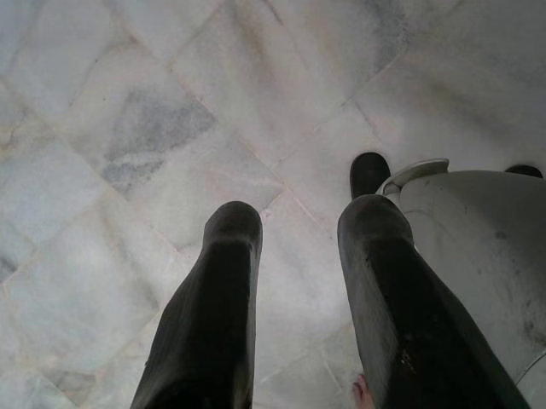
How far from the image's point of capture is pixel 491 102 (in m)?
0.543

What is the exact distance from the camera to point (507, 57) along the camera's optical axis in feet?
1.751

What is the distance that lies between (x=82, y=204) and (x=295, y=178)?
0.418 m

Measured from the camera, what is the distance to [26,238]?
70.2 centimetres

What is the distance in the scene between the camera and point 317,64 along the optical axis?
0.573 metres

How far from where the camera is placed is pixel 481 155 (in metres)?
0.554

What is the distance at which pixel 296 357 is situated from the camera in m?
0.648

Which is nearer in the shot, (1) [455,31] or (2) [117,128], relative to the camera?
(1) [455,31]

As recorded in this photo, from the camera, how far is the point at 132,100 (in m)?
0.628

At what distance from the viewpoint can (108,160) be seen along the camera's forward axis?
65.2 centimetres

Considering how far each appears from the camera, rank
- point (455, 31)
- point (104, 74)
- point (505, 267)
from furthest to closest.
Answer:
point (104, 74) → point (455, 31) → point (505, 267)

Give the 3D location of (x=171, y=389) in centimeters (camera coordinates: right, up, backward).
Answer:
(-1.9, -3.4, -6.3)

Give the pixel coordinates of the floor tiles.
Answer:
(153, 128)

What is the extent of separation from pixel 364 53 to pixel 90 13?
49.2cm

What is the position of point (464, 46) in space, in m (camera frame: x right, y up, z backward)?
(0.294, 0.246, -0.540)

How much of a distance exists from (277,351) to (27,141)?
0.629 metres

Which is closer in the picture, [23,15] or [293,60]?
[293,60]

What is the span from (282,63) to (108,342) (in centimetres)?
63.8
